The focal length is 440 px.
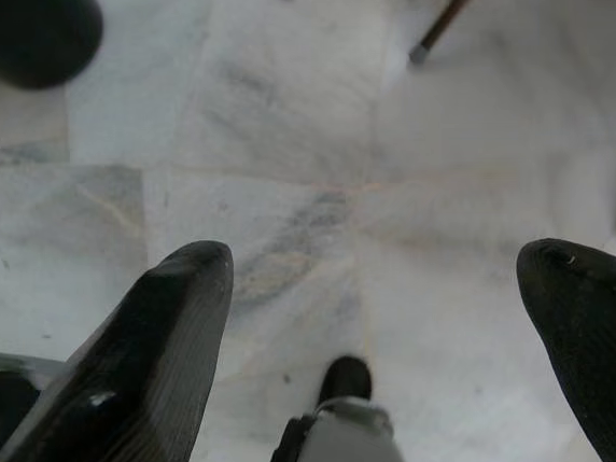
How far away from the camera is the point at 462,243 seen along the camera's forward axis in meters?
0.634

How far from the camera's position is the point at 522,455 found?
0.585 metres

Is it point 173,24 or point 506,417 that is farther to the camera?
point 173,24

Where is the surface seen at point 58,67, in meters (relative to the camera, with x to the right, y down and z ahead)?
(-0.449, -0.295, 0.790)

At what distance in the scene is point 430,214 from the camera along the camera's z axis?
64.5 centimetres

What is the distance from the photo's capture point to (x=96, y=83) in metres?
0.780

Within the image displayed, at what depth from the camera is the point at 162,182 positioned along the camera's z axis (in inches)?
27.43

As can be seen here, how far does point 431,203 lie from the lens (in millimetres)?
648

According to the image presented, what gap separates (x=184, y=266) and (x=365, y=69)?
0.689 meters

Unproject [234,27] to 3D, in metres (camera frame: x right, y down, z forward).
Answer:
(-0.126, -0.347, 0.746)

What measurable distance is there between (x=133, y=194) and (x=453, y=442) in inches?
23.66

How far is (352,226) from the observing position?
65.2 cm

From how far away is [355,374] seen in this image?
60.9cm

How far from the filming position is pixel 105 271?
2.229ft

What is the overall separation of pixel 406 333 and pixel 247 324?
23.0 cm

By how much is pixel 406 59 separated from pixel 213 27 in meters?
0.333

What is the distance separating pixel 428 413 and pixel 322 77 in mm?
530

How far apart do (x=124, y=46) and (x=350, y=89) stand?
0.422 metres

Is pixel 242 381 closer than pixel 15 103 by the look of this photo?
Yes

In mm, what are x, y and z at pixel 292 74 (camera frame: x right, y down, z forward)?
(-25, -253, 711)

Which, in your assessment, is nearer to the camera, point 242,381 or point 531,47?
point 242,381
